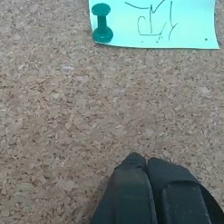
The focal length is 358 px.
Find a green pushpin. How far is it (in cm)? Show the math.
Location: (101, 21)
Edge pixels: (101, 3), (103, 42)
Span in pixels = sqrt((103 - 101)^2 + (42 - 3)^2) = 39 px
Actual span: about 1.4 cm
Distance = focal length * actual span / span in pixels = 358 * 1.4 / 39 = 12.9 cm
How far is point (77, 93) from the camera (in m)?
0.121
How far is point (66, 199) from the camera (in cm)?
10.0
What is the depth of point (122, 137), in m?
0.114
